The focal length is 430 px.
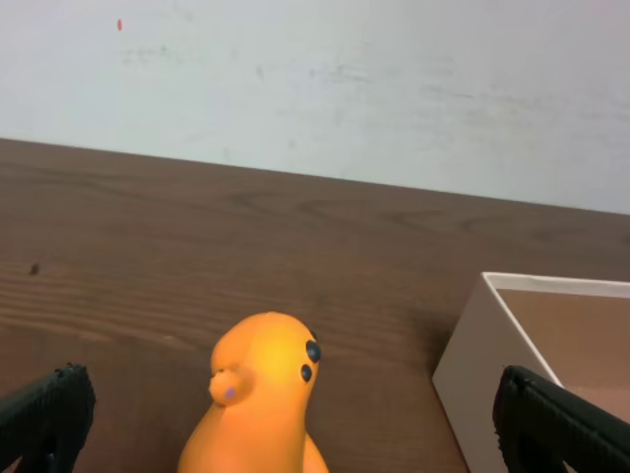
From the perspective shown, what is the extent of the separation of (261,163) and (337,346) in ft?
1.088

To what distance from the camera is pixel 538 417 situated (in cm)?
8.1

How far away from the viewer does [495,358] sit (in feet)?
0.826

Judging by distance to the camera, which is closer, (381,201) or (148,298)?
(148,298)

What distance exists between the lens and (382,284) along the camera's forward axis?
0.418 meters

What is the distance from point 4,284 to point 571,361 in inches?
17.59

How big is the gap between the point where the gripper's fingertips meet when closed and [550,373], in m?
0.168

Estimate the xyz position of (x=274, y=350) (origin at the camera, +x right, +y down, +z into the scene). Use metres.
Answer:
(-0.023, 0.063, 0.238)

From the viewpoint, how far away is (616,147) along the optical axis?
617 mm

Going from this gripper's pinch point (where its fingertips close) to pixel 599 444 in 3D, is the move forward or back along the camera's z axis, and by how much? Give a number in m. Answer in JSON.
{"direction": "back", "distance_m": 0.029}

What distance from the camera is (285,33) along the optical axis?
0.512m

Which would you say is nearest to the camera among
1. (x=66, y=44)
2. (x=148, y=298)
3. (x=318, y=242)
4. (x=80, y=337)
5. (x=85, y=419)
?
(x=85, y=419)

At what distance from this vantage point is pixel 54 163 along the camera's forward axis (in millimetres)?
518

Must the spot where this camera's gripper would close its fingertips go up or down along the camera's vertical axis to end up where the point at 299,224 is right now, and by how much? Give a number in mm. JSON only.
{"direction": "up", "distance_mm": 48}

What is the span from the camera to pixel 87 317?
1.038 feet

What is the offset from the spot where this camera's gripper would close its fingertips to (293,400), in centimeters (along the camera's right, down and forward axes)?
(-0.5, 5.0, 12.4)

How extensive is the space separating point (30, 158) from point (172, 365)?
15.66 inches

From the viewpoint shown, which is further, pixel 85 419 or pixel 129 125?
pixel 129 125

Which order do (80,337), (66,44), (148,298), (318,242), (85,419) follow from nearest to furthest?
(85,419) → (80,337) → (148,298) → (318,242) → (66,44)

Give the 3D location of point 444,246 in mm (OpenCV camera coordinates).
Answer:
(147, 11, 500)

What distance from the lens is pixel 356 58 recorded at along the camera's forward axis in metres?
0.533

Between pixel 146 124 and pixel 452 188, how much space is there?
0.440m

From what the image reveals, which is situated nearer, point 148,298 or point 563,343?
point 563,343

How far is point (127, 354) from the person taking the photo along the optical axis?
29.4 cm

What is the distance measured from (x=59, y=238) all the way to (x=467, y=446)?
15.13 inches

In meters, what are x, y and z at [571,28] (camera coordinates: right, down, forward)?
(0.310, -0.252, 0.532)

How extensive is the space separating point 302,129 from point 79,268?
0.333 metres
